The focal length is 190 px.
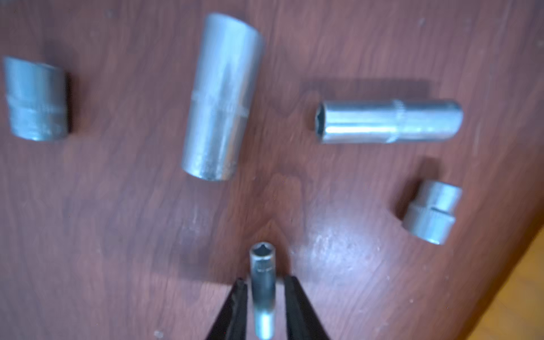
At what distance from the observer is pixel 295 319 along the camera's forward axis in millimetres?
70

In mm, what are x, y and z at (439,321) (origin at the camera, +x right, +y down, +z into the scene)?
(99, 79, 109)

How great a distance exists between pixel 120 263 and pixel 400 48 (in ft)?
0.502

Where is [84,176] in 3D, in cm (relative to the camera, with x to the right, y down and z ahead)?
(-8.1, 0.1, 8.3)

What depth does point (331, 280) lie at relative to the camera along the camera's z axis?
10.0 centimetres

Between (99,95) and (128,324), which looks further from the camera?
(128,324)

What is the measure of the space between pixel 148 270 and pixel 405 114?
0.130 m

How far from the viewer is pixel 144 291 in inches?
3.95

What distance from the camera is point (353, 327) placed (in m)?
0.109

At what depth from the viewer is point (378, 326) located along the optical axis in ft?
0.358

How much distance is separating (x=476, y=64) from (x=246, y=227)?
0.113m

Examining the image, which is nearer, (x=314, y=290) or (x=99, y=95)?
(x=99, y=95)

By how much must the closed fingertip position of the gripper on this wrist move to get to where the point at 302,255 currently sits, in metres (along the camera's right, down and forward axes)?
(0.017, -0.012, 0.000)

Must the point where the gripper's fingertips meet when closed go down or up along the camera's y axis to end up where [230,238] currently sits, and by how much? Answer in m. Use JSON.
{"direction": "up", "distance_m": 0.021}

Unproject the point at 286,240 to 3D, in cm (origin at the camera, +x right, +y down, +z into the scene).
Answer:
(0.9, 3.0, 9.3)

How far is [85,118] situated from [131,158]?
0.022 meters

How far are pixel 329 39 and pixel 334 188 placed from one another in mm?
56

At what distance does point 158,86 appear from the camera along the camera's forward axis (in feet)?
0.244

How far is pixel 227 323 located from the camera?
0.064 metres

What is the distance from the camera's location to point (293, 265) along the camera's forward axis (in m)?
0.097

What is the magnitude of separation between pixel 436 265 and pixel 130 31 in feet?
0.551

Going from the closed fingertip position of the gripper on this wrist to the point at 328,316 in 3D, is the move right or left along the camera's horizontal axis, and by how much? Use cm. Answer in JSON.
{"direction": "right", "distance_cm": 3.4}

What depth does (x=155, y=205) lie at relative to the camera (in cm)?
8.7

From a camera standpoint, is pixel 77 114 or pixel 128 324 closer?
pixel 77 114

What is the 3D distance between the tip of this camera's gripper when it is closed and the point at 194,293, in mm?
40
